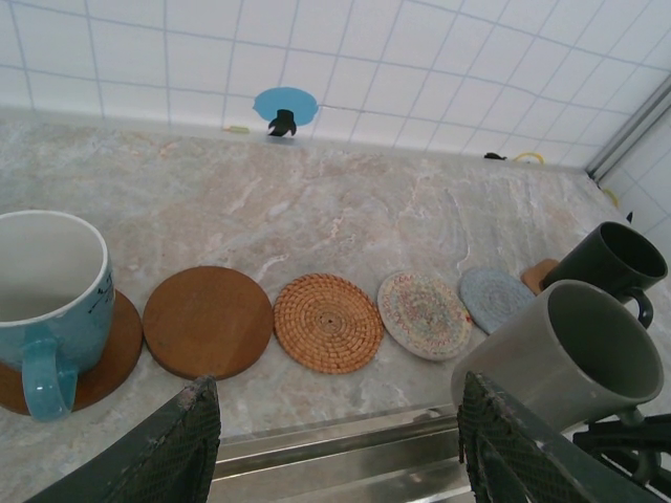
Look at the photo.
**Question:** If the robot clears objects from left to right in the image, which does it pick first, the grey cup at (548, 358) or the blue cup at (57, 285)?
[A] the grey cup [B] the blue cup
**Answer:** B

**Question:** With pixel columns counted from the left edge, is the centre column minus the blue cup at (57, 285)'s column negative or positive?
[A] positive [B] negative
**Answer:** A

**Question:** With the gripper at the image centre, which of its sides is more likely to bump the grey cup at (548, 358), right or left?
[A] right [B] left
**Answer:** A

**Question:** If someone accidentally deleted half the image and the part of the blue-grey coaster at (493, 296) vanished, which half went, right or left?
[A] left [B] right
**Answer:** B

